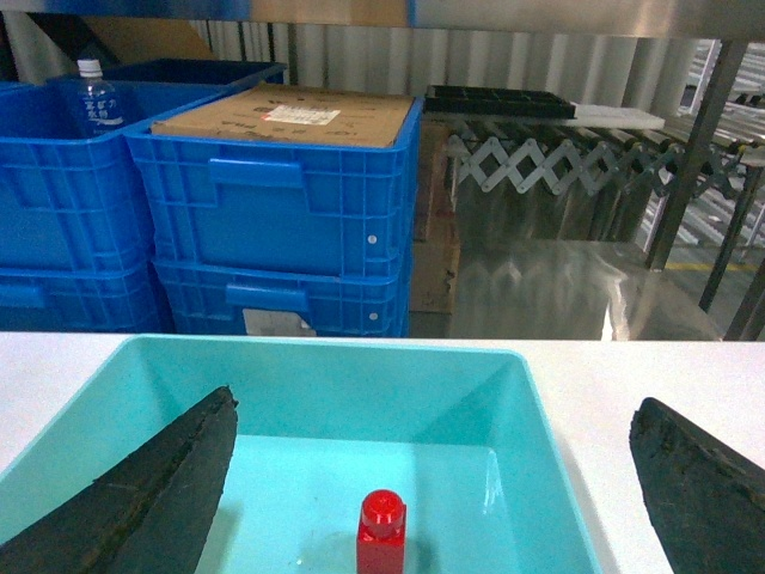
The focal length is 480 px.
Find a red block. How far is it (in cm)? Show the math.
Pixel: (380, 533)
Edges: (357, 531), (404, 531)
Apparent size = 404 - 357 = 47 px
Real size ≈ 2.9 cm
Depth = focal length * real size / apparent size = 480 * 2.9 / 47 = 29.6 cm
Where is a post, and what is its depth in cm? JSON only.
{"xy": [692, 157], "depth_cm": 115.1}
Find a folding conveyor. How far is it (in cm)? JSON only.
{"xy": [562, 168], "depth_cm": 141.9}
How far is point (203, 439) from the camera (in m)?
0.083
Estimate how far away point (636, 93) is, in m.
1.853
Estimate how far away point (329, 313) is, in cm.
60.5
